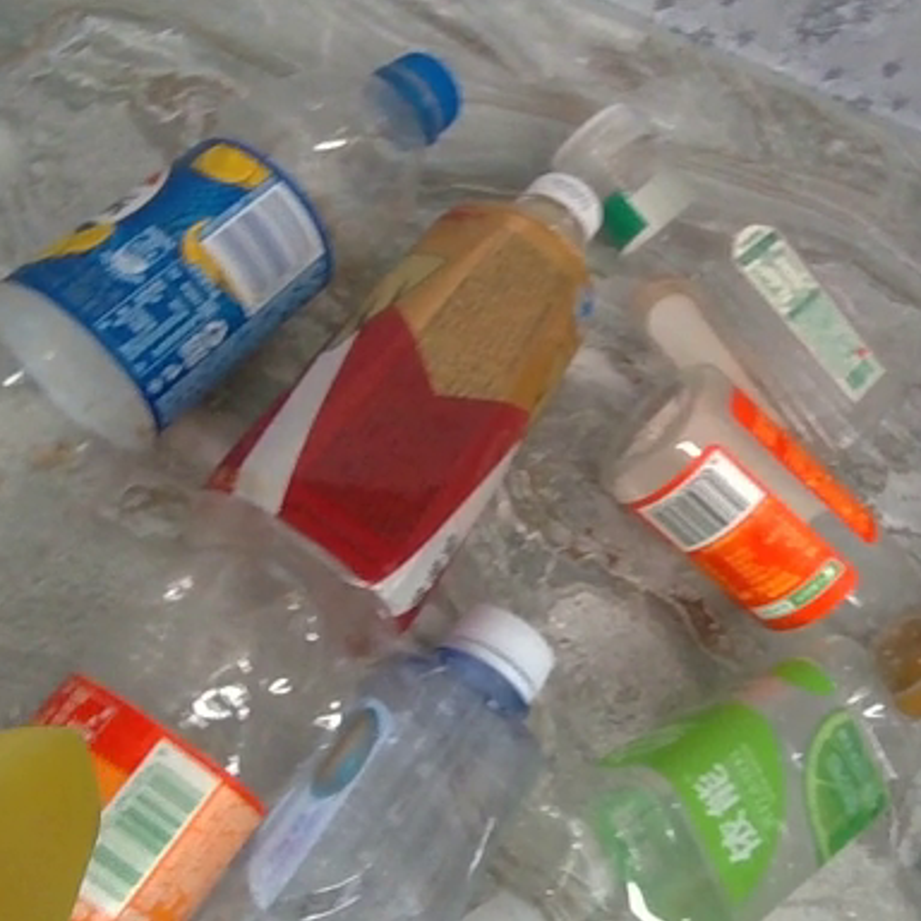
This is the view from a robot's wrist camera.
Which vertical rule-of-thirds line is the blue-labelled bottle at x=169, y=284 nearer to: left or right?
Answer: left
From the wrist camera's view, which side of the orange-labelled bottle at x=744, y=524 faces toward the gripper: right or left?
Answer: left
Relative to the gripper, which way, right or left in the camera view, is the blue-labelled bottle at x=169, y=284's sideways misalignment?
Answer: left
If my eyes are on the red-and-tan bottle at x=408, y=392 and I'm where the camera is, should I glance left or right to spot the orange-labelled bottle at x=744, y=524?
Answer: right
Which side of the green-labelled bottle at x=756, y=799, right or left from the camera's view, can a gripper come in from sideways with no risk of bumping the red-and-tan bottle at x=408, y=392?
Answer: right
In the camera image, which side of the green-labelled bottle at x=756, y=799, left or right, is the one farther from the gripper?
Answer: right
